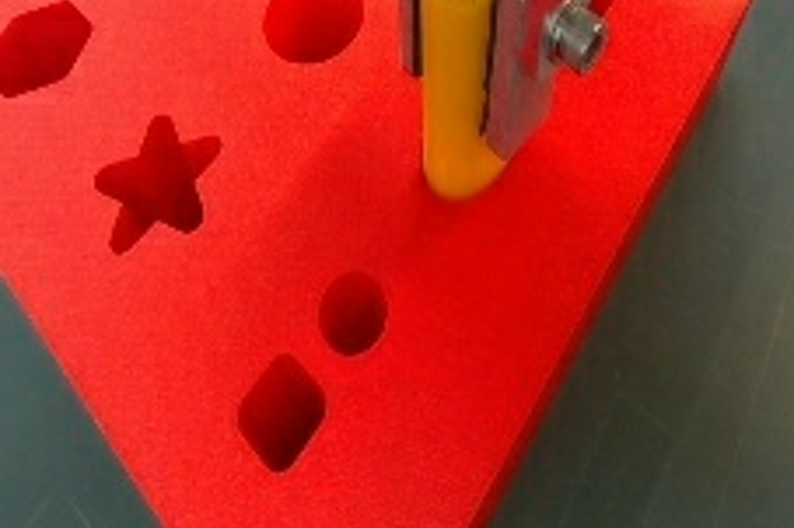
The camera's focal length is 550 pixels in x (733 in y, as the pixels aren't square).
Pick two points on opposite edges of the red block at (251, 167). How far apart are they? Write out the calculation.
True size ≈ 17.4 cm
Opposite edges: (68, 73), (578, 336)
Size in the image = √((578 - 68)² + (336 - 73)²) = 574 px
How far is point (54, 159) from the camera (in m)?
0.166
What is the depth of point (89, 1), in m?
0.197
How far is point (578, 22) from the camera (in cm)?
11.1
